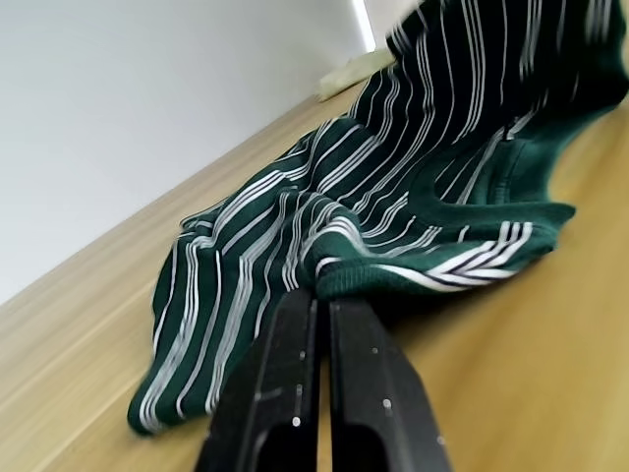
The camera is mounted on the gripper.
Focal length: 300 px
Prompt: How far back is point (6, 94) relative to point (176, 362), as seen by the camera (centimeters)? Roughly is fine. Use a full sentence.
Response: The difference in camera distance, point (6, 94) minus point (176, 362), is 24cm.

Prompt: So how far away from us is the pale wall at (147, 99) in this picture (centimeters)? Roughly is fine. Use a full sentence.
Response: Relative to the camera, the pale wall at (147, 99) sits at a depth of 52cm.

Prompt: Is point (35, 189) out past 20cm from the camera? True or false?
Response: True.

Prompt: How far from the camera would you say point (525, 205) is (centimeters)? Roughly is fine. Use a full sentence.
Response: The camera is separated from point (525, 205) by 13cm.

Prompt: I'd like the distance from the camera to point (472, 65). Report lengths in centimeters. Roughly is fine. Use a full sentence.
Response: From where the picture was taken, point (472, 65) is about 21cm away.

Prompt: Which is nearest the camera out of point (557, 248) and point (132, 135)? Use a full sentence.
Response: The nearer to the camera, of point (557, 248) and point (132, 135), is point (557, 248).

